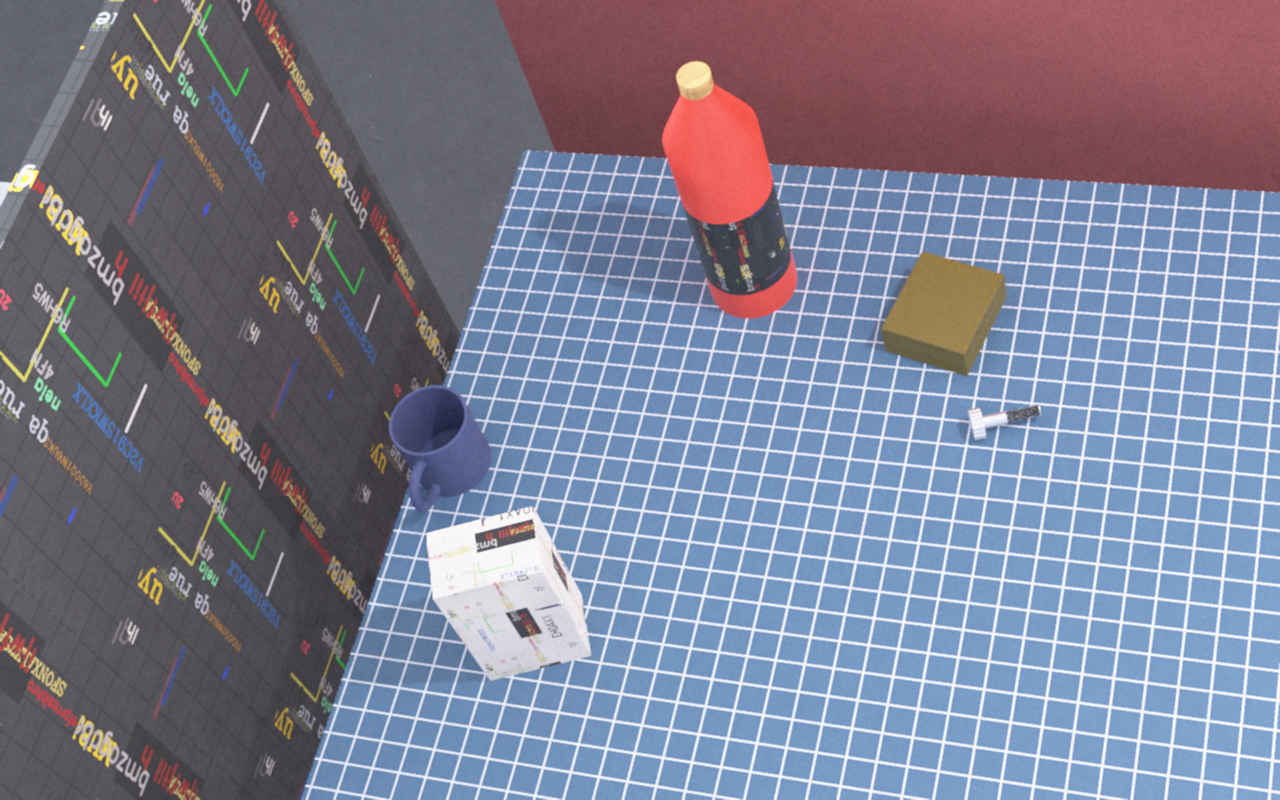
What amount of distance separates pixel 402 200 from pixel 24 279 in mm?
1675

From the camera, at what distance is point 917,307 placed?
70.23 inches

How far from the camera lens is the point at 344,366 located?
2159mm

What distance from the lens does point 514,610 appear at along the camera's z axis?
161.6cm

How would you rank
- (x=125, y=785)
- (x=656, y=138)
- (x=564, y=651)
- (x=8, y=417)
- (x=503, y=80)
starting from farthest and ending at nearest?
(x=503, y=80)
(x=656, y=138)
(x=125, y=785)
(x=564, y=651)
(x=8, y=417)

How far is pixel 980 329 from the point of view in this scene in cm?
176.8

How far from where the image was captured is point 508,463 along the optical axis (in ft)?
6.036

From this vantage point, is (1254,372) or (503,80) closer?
(1254,372)

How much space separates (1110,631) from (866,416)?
31.1 cm

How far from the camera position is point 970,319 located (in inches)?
69.43

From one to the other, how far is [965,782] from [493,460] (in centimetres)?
56.1

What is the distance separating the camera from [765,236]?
5.821 ft

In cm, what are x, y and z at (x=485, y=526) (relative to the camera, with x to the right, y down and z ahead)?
(-13.1, 10.7, 160.3)

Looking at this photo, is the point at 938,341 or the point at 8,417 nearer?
the point at 8,417

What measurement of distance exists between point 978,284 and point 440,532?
1.854 feet

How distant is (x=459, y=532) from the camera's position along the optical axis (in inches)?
63.22

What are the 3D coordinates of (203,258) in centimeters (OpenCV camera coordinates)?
(-42.9, -13.9, 185.3)
